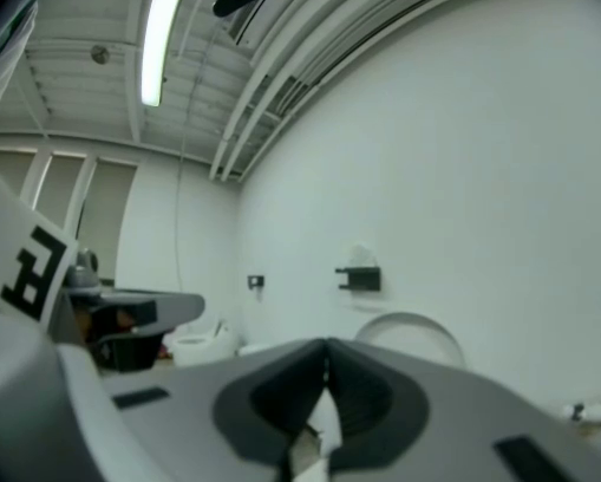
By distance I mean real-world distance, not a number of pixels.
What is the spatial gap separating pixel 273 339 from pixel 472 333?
4.328 feet

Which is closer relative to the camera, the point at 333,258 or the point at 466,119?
the point at 466,119

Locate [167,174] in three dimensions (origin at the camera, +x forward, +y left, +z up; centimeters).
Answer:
(224.1, 194.1, 96.6)

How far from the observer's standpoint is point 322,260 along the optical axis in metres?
0.940

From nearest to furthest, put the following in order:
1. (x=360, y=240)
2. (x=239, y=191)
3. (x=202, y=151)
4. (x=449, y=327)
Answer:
(x=449, y=327) → (x=360, y=240) → (x=202, y=151) → (x=239, y=191)

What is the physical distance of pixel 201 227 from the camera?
240.3 cm

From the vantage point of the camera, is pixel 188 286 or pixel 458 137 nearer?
pixel 458 137

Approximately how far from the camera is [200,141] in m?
2.242

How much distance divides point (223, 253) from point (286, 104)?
79.20 inches

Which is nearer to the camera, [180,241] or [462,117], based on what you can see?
[462,117]

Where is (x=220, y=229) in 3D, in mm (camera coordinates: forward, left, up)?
(2540, 1179, 170)

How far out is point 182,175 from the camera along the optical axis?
2.373 metres

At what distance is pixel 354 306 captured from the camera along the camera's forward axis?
2.362 ft

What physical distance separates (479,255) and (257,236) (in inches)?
68.47

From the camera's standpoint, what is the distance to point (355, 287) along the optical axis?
0.640 metres

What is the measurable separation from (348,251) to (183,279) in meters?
2.291

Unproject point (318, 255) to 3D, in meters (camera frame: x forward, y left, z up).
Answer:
(0.977, -0.098, -0.082)

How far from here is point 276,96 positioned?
1471mm

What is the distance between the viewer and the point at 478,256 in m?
0.360

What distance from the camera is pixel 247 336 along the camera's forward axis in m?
1.811

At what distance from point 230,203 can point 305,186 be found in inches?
74.56

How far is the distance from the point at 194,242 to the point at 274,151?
5.232 ft

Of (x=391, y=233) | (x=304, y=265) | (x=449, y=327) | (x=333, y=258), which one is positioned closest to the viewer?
(x=449, y=327)
